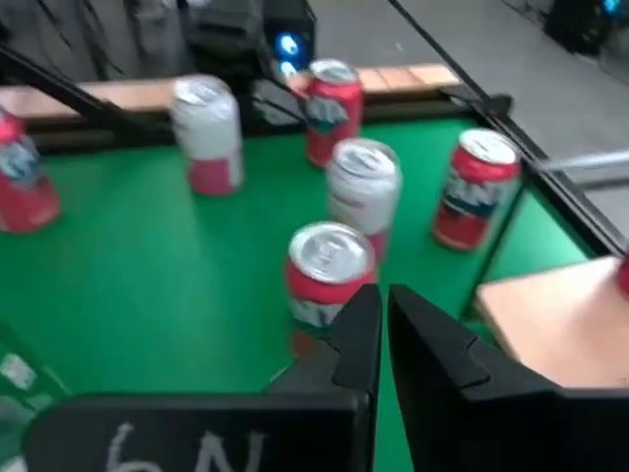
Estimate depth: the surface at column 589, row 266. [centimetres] 39.0 cm.
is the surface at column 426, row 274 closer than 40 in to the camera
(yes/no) Yes.
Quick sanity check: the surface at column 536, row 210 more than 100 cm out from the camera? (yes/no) No.
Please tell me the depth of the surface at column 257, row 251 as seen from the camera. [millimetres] 454 mm.
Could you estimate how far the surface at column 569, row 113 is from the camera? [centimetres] 226.5 cm.
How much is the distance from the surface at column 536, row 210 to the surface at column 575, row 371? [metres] 0.249 m.
